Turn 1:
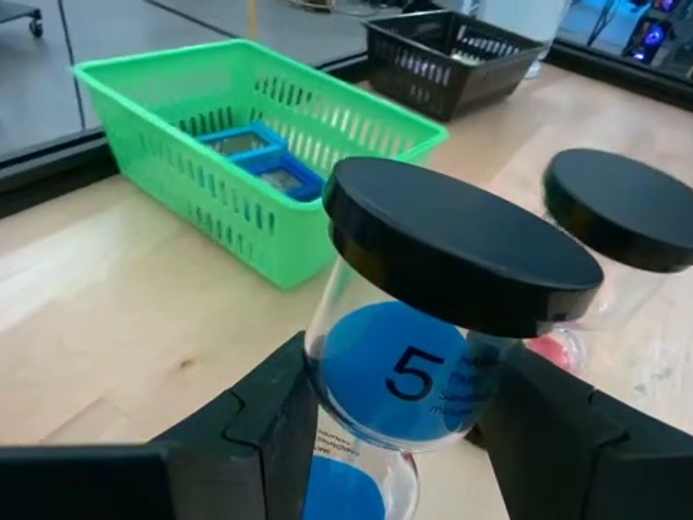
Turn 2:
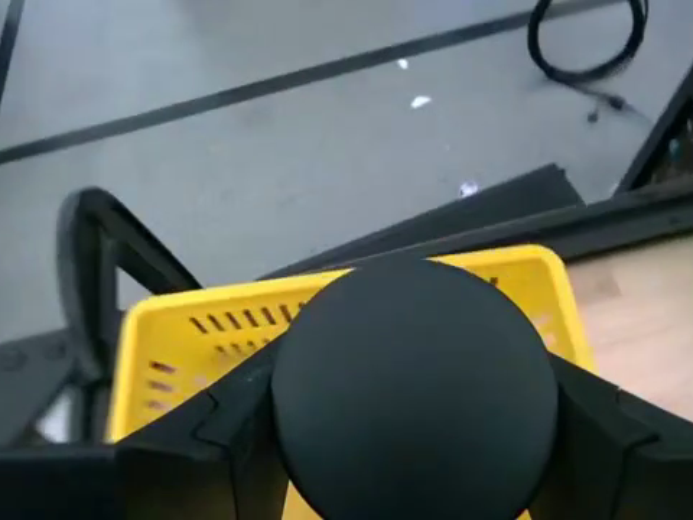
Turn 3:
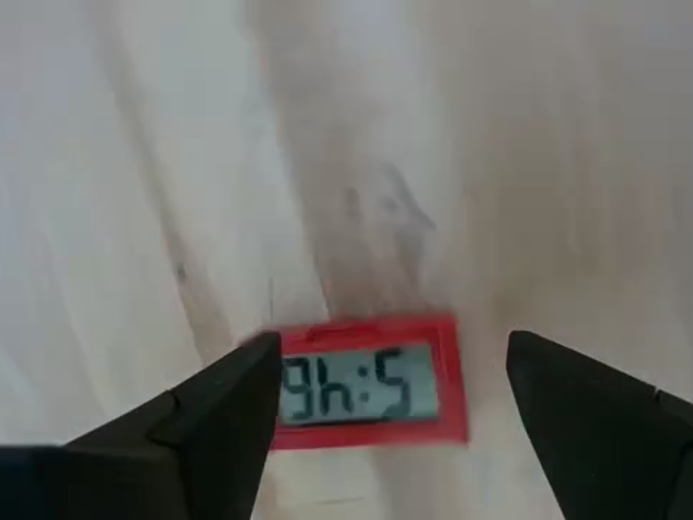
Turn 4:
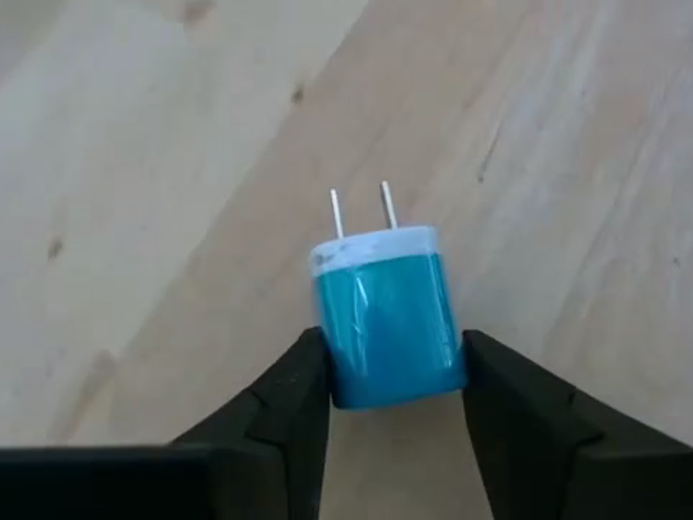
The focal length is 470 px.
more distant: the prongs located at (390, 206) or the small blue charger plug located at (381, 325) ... the prongs
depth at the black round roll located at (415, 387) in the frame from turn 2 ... 0.074 metres
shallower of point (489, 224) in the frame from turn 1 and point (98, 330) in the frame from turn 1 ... point (489, 224) in the frame from turn 1
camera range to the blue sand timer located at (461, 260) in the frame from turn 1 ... 0.060 metres
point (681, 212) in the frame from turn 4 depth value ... 0.117 metres
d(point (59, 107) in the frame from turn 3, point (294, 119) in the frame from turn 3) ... 0.081 metres
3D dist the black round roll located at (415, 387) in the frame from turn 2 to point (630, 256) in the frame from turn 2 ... 0.182 metres
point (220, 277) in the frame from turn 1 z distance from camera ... 0.210 metres
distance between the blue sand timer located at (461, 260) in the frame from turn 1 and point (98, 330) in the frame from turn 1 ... 0.162 metres
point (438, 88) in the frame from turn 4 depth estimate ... 0.130 metres
